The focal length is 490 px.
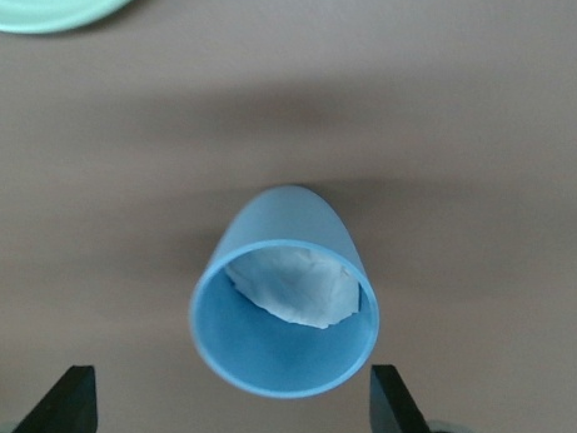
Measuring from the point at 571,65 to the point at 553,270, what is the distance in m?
0.127

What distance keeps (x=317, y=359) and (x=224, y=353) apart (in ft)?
0.148

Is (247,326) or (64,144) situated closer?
(247,326)

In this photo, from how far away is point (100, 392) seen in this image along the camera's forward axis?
0.361 m

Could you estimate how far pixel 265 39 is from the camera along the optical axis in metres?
0.263

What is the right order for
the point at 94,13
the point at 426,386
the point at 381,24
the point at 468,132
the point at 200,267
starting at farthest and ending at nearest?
the point at 426,386 → the point at 200,267 → the point at 468,132 → the point at 381,24 → the point at 94,13

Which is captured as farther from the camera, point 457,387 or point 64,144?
point 457,387

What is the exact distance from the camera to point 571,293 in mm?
323

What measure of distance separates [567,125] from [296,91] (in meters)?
0.156

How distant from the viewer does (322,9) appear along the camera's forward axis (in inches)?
10.11

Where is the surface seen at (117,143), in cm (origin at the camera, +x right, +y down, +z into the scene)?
(-10.4, -4.4, 28.6)

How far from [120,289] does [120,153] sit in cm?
9.7

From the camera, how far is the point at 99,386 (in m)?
0.359

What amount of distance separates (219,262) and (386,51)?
0.151m

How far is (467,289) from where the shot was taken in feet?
1.059

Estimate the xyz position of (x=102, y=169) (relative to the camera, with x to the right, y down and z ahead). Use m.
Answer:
(-0.115, -0.029, 0.293)

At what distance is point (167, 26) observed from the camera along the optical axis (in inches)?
10.25

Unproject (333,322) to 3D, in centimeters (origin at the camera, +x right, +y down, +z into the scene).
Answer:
(2.3, 5.4, 25.3)

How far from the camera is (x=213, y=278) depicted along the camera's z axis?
230mm

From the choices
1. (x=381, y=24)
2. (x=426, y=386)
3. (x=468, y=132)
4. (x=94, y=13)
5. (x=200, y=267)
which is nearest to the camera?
(x=94, y=13)

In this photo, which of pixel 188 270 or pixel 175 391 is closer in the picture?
pixel 188 270

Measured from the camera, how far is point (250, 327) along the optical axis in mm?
254

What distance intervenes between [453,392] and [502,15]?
0.825 feet
